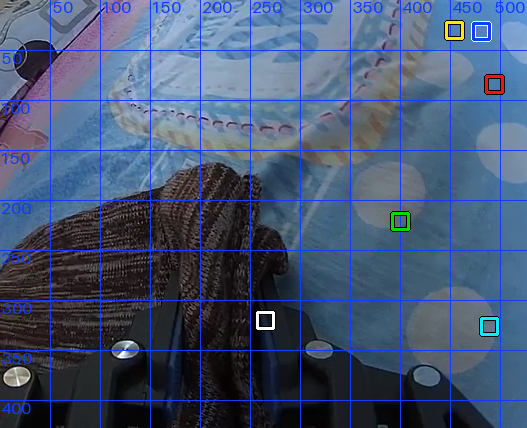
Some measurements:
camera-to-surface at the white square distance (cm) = 9.5
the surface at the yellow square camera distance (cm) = 15.0
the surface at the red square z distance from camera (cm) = 12.8
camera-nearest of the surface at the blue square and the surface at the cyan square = surface at the cyan square
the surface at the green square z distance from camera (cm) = 12.7
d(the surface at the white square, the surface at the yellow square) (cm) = 16.8
